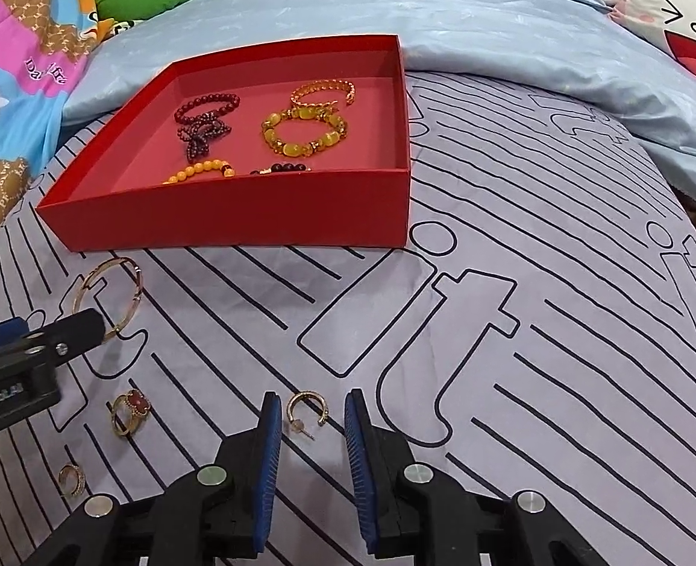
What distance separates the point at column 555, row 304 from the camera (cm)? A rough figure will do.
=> 17 centimetres
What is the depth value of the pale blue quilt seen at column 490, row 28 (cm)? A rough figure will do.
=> 37 centimetres
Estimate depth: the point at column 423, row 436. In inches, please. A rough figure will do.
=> 6 inches
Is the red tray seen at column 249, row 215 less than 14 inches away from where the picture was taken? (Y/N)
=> Y
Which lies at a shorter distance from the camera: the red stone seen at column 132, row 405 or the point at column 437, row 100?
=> the red stone seen at column 132, row 405
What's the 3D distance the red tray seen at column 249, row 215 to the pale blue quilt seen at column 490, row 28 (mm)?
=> 426 millimetres
